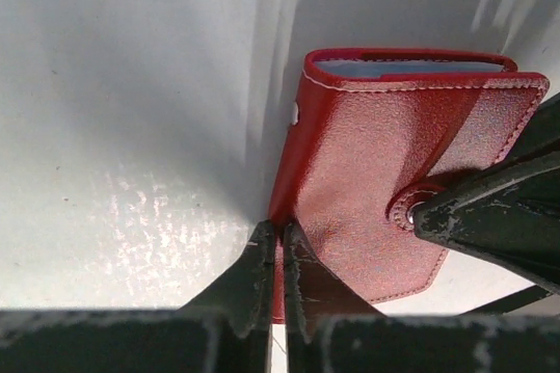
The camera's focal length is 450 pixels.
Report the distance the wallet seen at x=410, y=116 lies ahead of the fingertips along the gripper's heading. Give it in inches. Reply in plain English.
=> 0.4 inches or so.
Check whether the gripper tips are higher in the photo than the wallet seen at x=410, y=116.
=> No.
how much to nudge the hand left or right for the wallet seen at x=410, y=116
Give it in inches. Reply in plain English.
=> Maybe 1.4 inches right.
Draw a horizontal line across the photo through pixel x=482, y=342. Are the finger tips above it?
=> Yes.
